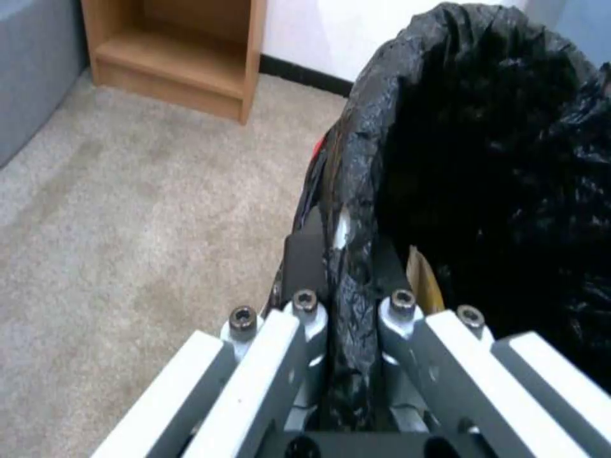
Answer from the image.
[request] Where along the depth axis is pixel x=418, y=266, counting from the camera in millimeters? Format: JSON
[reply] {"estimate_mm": 270}
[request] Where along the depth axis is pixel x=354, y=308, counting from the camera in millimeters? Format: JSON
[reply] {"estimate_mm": 87}
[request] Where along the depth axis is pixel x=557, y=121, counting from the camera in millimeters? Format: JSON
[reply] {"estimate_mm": 185}
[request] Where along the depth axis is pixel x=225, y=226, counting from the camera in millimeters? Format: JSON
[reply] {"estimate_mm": 612}
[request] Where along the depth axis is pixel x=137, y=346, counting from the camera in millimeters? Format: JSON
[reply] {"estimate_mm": 432}
